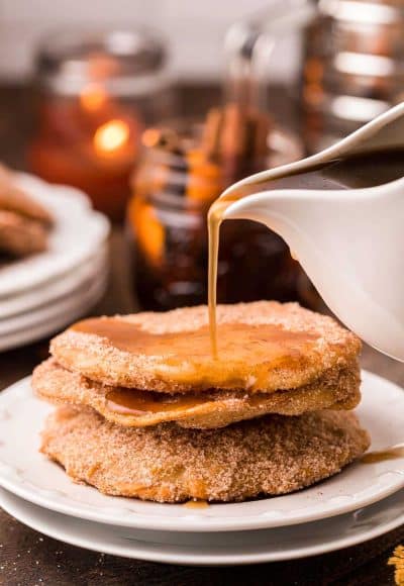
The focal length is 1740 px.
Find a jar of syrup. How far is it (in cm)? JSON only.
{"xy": [188, 203], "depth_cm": 85.8}
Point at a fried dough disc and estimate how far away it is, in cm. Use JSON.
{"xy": [202, 456], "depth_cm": 61.4}
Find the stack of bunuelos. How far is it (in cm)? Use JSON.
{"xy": [202, 401], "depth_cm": 60.5}
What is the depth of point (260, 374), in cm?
60.3
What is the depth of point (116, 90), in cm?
111.0
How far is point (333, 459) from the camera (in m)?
0.62
